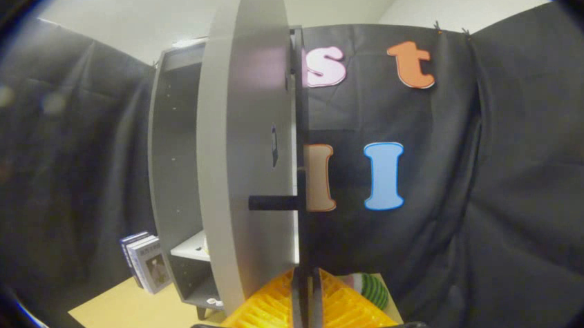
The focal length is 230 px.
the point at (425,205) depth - 82.3cm
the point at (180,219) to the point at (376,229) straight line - 77.7cm
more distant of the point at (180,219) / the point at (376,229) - the point at (376,229)
